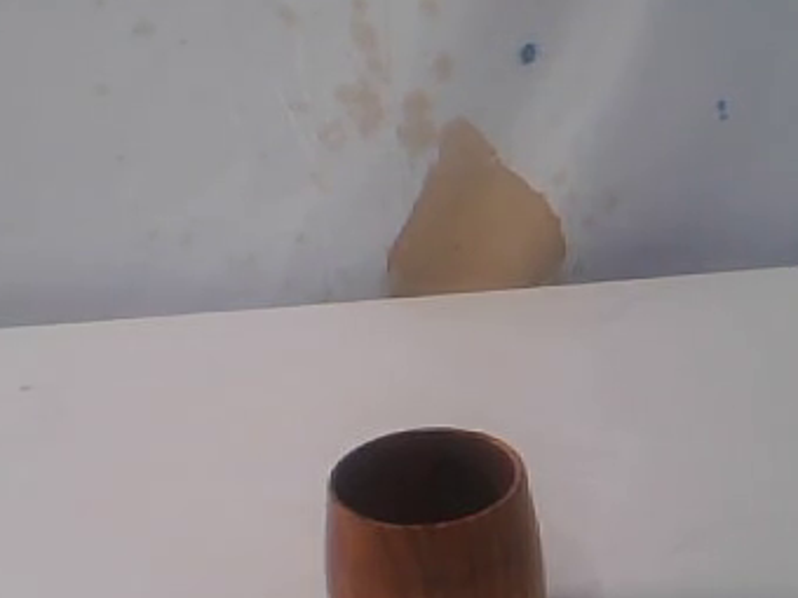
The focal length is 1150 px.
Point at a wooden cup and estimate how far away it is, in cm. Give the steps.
Location: (435, 540)
Edges: (327, 565), (543, 565)
Apparent span = 543 - 327 = 216 px
Actual span ≈ 7.2 cm
Distance = focal length · actual span / apparent span = 1150 · 7.2 / 216 = 38.3 cm
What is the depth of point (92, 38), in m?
0.671
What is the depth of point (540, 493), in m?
0.507
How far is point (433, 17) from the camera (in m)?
0.646
